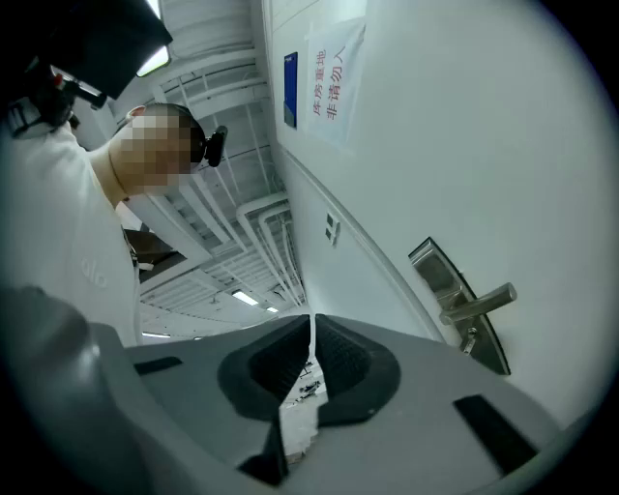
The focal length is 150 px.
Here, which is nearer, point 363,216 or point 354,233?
point 363,216

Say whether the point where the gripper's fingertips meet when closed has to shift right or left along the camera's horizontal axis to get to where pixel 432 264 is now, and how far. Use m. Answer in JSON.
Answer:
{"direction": "right", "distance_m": 0.246}

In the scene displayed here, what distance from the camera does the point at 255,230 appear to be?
5.422 ft

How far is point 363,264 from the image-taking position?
603 millimetres

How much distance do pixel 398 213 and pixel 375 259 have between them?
0.225 meters

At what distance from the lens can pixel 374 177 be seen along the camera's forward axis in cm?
30.0

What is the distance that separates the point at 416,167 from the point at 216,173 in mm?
1471

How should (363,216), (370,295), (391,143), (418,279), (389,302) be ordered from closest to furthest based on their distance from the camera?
(391,143) → (418,279) → (363,216) → (389,302) → (370,295)

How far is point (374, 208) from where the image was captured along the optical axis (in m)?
0.341

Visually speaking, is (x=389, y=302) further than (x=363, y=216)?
Yes

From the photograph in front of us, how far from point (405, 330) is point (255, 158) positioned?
1.610m

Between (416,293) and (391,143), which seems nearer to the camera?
(391,143)

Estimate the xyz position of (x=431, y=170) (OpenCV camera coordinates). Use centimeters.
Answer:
(19.5, -11.9, 18.1)

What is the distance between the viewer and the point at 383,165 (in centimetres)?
26.4

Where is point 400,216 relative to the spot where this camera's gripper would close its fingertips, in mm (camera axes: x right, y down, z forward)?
(197, -113, 172)

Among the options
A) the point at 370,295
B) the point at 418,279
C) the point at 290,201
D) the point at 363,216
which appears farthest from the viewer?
the point at 290,201

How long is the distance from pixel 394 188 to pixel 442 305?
0.268 m

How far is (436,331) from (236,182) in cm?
167.8

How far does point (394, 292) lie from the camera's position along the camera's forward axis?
1.512ft

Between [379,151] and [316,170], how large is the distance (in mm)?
306

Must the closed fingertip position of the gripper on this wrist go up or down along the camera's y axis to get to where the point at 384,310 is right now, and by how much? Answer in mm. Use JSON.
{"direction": "down", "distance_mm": 240}

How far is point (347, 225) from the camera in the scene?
576 millimetres

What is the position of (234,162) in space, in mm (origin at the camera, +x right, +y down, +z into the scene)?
(-684, -733, 1132)

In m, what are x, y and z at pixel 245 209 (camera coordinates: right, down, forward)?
(-0.600, -0.321, 1.258)

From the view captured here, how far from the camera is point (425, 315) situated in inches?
12.99

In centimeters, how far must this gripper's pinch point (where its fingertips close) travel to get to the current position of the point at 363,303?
78.1

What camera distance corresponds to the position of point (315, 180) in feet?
2.116
